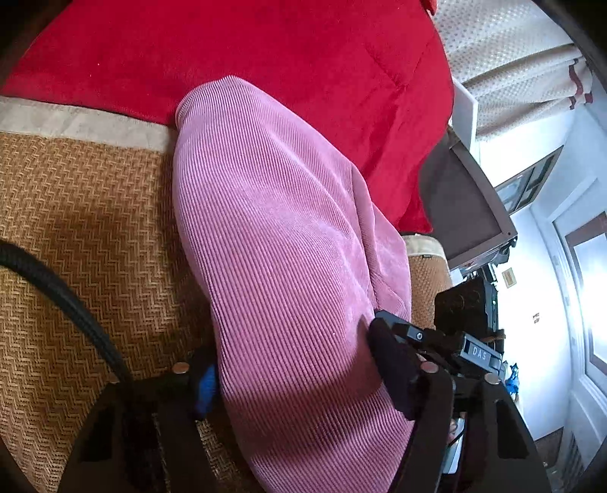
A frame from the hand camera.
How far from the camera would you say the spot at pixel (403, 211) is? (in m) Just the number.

0.658

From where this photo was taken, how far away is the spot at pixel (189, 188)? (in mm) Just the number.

116

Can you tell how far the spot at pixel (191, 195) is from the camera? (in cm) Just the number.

11.5

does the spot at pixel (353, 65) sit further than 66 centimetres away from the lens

no

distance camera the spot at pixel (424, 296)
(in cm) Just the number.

55.5

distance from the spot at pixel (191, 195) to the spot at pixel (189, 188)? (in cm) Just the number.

0.5

